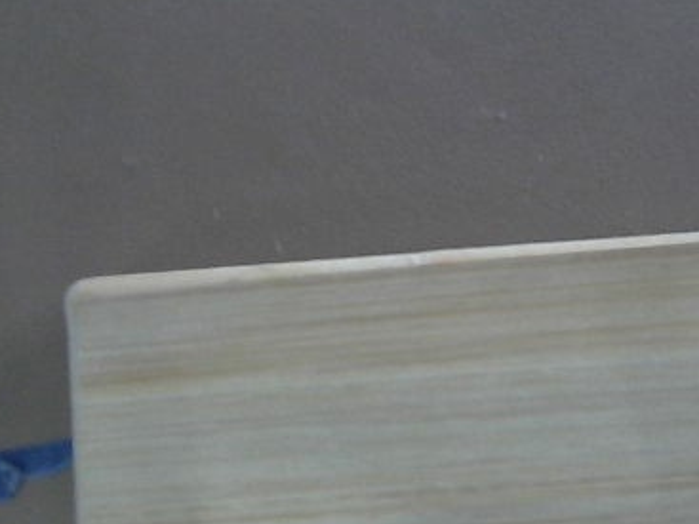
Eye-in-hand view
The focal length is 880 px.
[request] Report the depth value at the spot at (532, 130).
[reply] 7.0 in.
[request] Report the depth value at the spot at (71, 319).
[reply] 6.6 in.
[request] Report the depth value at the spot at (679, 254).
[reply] 6.1 in.
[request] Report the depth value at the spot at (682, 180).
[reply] 6.8 in.
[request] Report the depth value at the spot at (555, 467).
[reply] 6.2 in.
